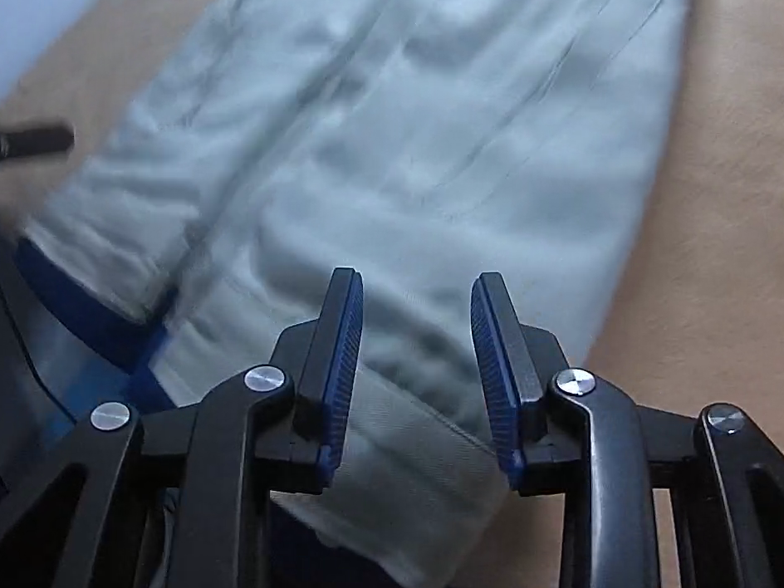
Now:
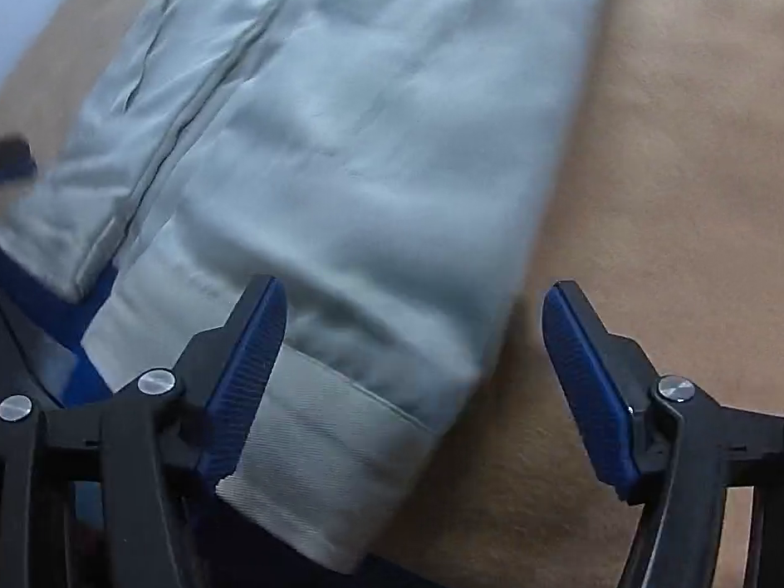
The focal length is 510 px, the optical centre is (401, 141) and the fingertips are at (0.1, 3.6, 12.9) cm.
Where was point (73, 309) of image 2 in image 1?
[135, 329]
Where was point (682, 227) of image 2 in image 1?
[736, 297]
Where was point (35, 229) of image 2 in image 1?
[86, 239]
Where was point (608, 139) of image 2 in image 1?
[677, 213]
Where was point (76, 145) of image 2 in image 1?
[127, 147]
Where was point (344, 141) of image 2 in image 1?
[437, 187]
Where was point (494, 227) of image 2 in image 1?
[587, 278]
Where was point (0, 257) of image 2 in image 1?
[40, 260]
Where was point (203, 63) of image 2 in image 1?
[277, 86]
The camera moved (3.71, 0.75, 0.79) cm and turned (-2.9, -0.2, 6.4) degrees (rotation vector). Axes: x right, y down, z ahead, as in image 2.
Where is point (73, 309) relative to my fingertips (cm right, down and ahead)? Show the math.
Same point in image 1: (135, 329)
Lens distortion: too large to triangulate
Depth by eye ≈ 19.5 cm
Right of the camera ≈ -15.5 cm
Down from the camera ≈ 8.0 cm
Offset = (right, down, depth) - fingertips = (-15.5, 8.0, 19.5) - (0.1, 3.6, 12.9) = (-15.6, 4.4, 6.6) cm
Between the fingers? no
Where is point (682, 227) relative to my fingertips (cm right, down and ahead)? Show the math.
Same point in image 1: (736, 297)
Lens distortion: too large to triangulate
Depth by eye ≈ 13.8 cm
Right of the camera ≈ 8.7 cm
Down from the camera ≈ 2.6 cm
Offset = (right, down, depth) - fingertips = (8.7, 2.6, 13.8) - (0.1, 3.6, 12.9) = (8.6, -1.0, 0.9) cm
Between the fingers? no
